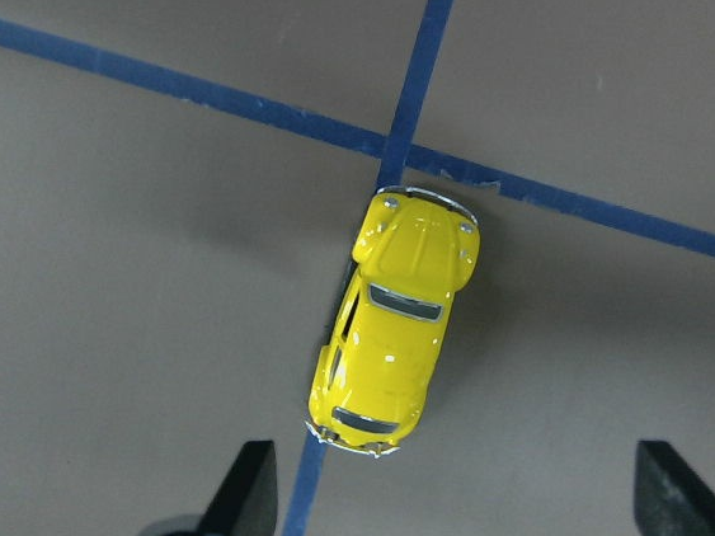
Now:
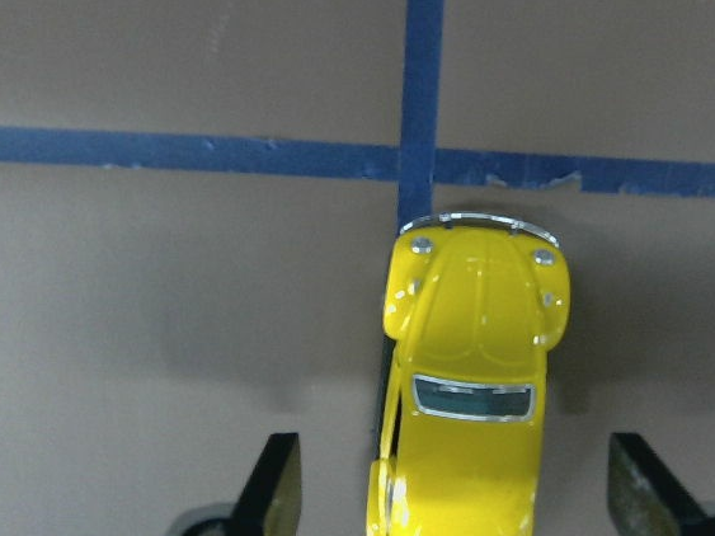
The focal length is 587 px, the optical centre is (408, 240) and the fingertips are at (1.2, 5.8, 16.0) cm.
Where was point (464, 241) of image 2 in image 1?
[418, 207]
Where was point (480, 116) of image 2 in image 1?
[444, 128]
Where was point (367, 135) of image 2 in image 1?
[368, 124]
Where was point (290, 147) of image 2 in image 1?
[314, 119]
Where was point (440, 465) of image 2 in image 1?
[375, 339]
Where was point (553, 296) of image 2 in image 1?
[466, 254]
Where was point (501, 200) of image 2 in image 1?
[446, 187]
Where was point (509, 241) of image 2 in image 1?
[447, 214]
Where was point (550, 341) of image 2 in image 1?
[459, 283]
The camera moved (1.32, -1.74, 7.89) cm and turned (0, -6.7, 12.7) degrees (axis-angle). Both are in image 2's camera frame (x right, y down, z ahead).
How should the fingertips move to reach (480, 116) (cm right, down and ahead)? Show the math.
In image 1: (444, 128)
Lens distortion: small
Corrected for the turn = (444, 128) rotated by (0, 6.7, -12.7) degrees = (487, 114)
Parallax in x = 487 - 480 = 7 px, too small to triangulate
Estimated depth ≈ 16.3 cm
Right of the camera = (x - centre x) * depth / focal length = (480 - 408) * 16.3 / 587 = 2.0 cm
Down from the camera = (y - centre y) * depth / focal length = (116 - 240) * 16.3 / 587 = -3.4 cm
From the fingertips = (right, down, depth) - fingertips = (2.0, -3.4, 16.3) - (1.2, 5.8, 16.0) = (0.8, -9.2, 0.3) cm
Would closing now pinch that exact spot? no
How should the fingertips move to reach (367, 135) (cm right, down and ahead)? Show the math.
In image 1: (368, 124)
Lens distortion: small
Corrected for the turn = (368, 124) rotated by (0, 6.7, -12.7) degrees = (412, 128)
Parallax in x = 412 - 367 = 45 px
Pixels from centre = 412 - 408 = 4 px
Depth = (focal length * move right - pixels from centre * move ahead) / parallax = (587 * 1.32 - 4 * 7.89) / 45 = (774.84 - 31.56) / 45 = 743.28 / 45 = 16.5 cm
Right of the camera = (x - centre x) * depth / focal length = (367 - 408) * 16.5 / 587 = -1.2 cm
Down from the camera = (y - centre y) * depth / focal length = (135 - 240) * 16.5 / 587 = -3.0 cm
From the fingertips = (right, down, depth) - fingertips = (-1.2, -3.0, 16.5) - (1.2, 5.8, 16.0) = (-2.4, -8.8, 0.5) cm
Would closing now pinch that exact spot? no
